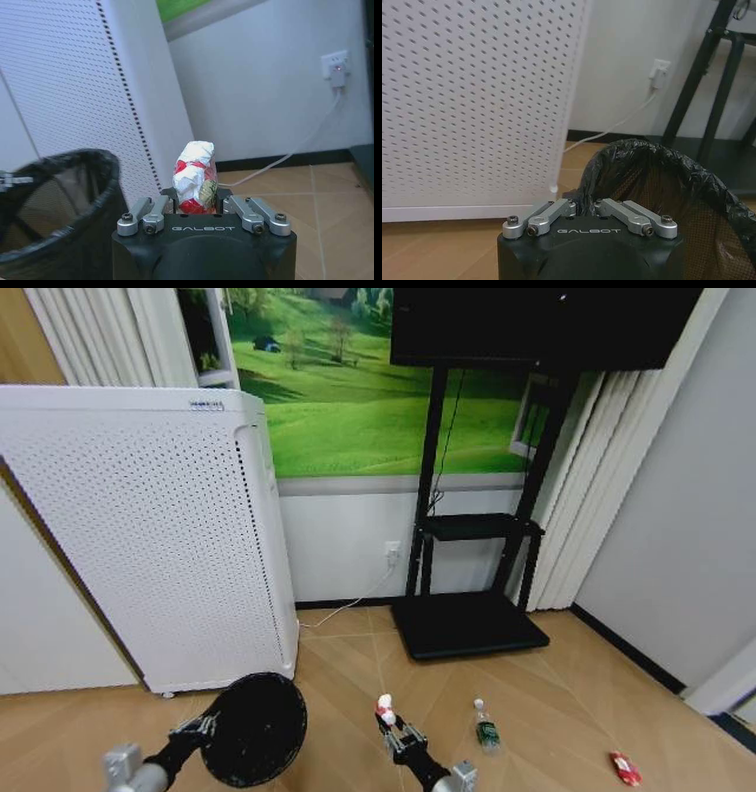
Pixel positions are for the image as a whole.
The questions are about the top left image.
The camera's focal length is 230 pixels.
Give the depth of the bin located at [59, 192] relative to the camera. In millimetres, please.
From the lens, the bin located at [59, 192] is about 448 millimetres away.
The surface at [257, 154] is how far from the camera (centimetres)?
The surface at [257, 154] sits 108.1 centimetres from the camera.
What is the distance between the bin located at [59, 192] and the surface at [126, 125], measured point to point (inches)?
The bin located at [59, 192] and the surface at [126, 125] sit about 10.9 inches from each other.
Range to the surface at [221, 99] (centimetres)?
From the lens, the surface at [221, 99] is about 106.7 centimetres away.
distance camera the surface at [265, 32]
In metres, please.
The surface at [265, 32] has a depth from the camera of 0.898 metres.
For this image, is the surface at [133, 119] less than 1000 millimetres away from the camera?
yes
